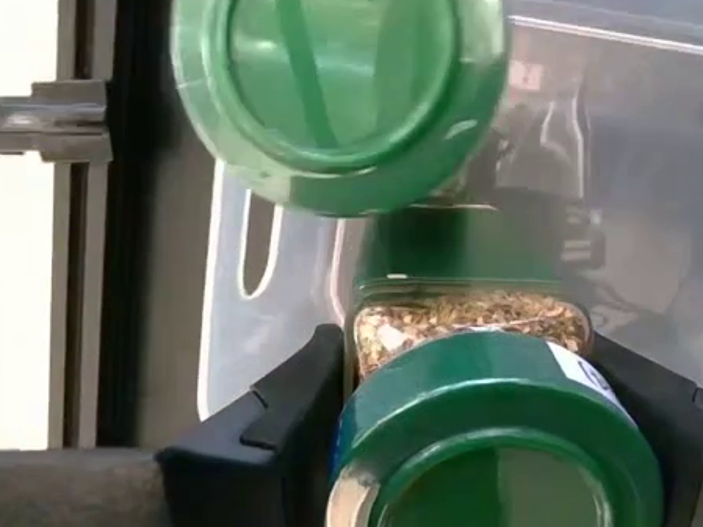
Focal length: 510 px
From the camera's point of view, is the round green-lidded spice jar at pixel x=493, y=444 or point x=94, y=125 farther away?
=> point x=94, y=125
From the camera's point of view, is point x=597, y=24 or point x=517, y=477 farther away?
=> point x=597, y=24
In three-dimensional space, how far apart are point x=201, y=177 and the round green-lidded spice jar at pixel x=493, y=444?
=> 16.3 cm
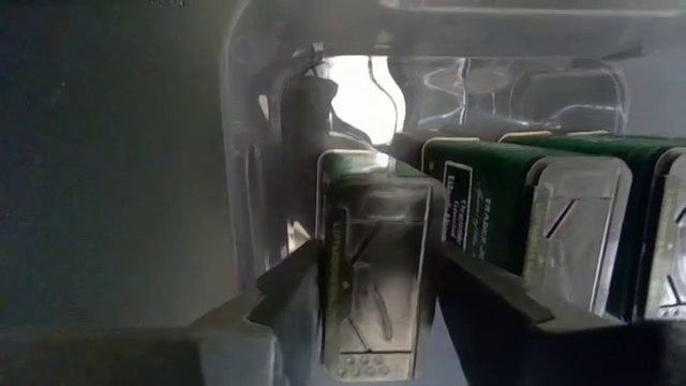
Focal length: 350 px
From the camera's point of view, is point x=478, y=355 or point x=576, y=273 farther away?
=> point x=576, y=273
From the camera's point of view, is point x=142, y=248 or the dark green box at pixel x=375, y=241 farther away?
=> point x=142, y=248
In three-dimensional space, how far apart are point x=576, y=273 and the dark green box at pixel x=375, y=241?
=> 5.8 cm
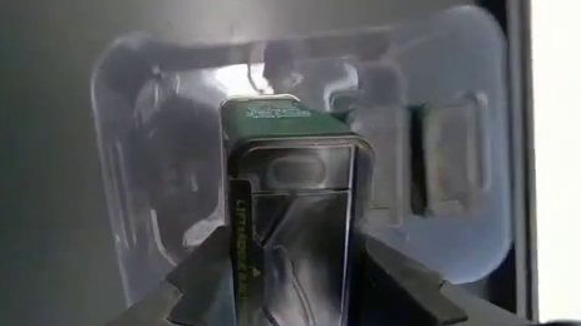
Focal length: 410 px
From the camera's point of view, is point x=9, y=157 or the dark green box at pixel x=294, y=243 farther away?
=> point x=9, y=157
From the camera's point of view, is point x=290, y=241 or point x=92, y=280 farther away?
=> point x=92, y=280
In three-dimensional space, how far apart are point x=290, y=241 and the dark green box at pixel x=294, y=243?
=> 0.1 cm
